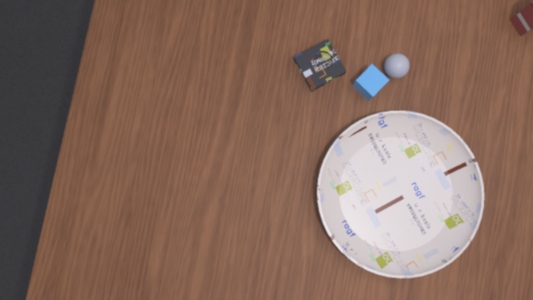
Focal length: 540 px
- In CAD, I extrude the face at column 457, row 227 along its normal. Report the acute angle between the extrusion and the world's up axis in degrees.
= 34
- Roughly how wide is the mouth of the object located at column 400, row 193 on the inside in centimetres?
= 25.3
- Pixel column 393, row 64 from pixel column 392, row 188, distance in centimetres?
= 19.9
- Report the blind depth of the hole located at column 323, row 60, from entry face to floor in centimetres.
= 0.9
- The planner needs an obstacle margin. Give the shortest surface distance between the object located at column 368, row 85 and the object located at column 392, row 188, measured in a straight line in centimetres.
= 2.7
